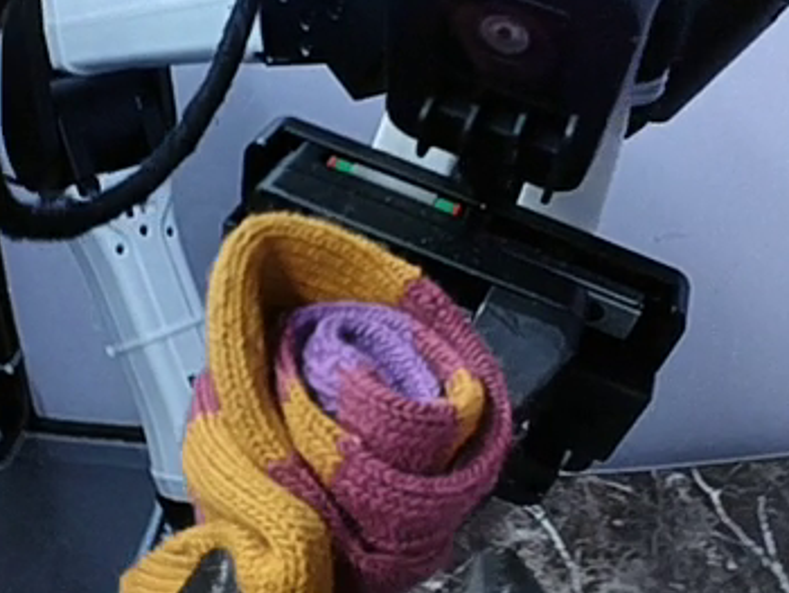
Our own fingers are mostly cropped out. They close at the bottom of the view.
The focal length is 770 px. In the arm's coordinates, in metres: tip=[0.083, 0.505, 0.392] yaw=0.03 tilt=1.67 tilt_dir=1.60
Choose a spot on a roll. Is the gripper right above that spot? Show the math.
Roll: at (359, 438)
Going straight down, the gripper lands at: (362, 583)
Gap right in the picture ≈ -0.001 m
Gap up in the picture ≈ 0.006 m
Picture right, in the arm's axes = (cos(yaw), sin(yaw)) = (cos(0.03), sin(0.03)) = (1.000, 0.030)
Picture up, in the arm's axes = (-sin(yaw), cos(yaw)) = (-0.030, 1.000)
Move = gap right * picture right + gap up * picture up = -0.001 * (1.000, 0.030) + 0.006 * (-0.030, 1.000) = (-0.001, 0.006) m
New position = tip + move = (0.083, 0.505) + (-0.001, 0.006) = (0.082, 0.511) m
Length of the move = sqrt((-0.001)^2 + 0.006^2) = 0.006 m
Lined up (within 0.02 m)? 0.006 < 0.02, so yes
